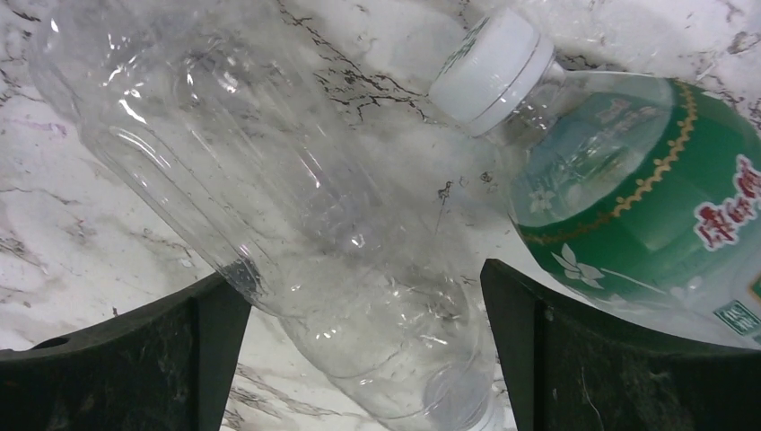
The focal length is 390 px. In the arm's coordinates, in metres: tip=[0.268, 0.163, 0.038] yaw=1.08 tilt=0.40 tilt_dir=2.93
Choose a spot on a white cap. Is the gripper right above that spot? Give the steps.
White cap: at (493, 71)
Spot straight below the gripper: (373, 233)
Error right in the image ≈ 0.035 m
Error up in the image ≈ 0.074 m
Image right, in the arm's axes = (cos(yaw), sin(yaw)) = (cos(1.08), sin(1.08)) = (0.471, 0.882)
Image up, in the arm's axes = (-sin(yaw), cos(yaw)) = (-0.882, 0.471)
Move = error right * image right + error up * image up = 0.035 * (0.471, 0.882) + 0.074 * (-0.882, 0.471) = (-0.049, 0.066) m
New position = tip + move = (0.268, 0.163) + (-0.049, 0.066) = (0.219, 0.229) m
Distance to move = sqrt((-0.049)^2 + 0.066^2) = 0.082 m
Lined up (within 0.02 m)? 0.082 >= 0.02, so no
